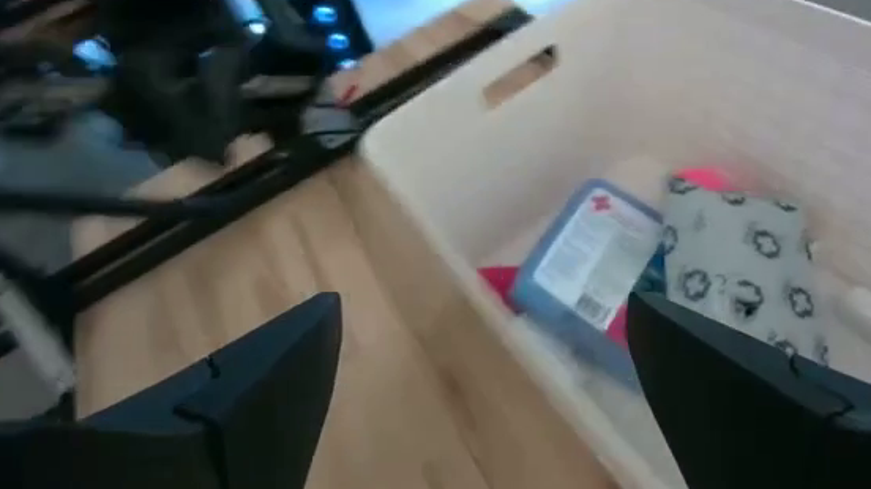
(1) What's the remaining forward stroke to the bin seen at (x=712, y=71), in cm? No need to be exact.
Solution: 36
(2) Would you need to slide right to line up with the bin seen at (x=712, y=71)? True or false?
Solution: true
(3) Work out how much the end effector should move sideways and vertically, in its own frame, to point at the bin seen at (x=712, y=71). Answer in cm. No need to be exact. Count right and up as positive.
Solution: (21, 3)
